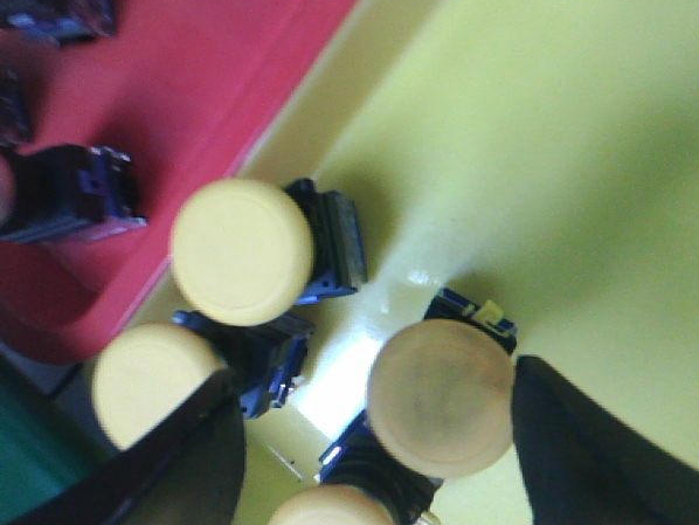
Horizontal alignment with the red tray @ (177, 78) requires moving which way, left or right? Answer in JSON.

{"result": "left"}

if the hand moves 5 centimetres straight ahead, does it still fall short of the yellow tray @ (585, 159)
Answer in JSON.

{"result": true}

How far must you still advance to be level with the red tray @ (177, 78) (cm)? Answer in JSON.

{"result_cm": 14.4}

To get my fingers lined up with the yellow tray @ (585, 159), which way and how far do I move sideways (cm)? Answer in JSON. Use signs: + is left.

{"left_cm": -7.2}

